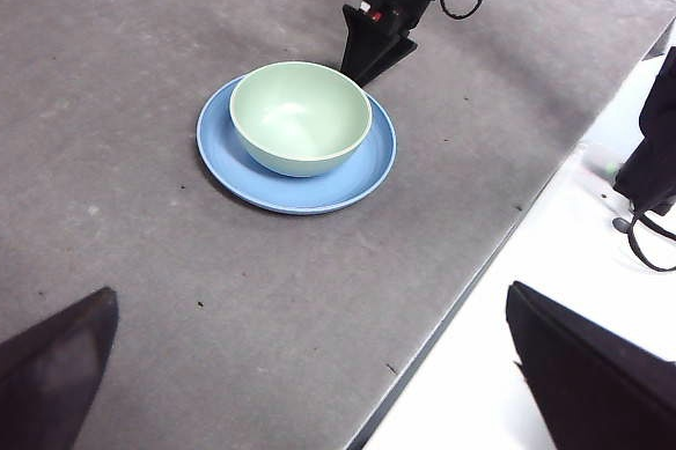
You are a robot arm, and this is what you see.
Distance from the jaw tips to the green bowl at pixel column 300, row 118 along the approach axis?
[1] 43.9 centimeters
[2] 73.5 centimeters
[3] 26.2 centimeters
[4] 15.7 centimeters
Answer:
[1] 43.9 centimeters
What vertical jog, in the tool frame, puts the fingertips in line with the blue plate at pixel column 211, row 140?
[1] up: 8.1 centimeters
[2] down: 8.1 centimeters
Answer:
[2] down: 8.1 centimeters
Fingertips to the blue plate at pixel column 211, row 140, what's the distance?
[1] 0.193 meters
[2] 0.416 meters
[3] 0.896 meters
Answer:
[2] 0.416 meters
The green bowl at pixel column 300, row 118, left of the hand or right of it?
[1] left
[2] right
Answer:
[1] left
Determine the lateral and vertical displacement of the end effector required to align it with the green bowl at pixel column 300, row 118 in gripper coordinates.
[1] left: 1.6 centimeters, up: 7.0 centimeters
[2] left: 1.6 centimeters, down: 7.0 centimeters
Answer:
[2] left: 1.6 centimeters, down: 7.0 centimeters
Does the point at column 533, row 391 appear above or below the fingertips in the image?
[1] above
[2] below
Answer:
[2] below
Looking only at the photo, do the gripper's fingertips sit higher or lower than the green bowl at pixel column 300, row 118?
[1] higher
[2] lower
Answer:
[2] lower
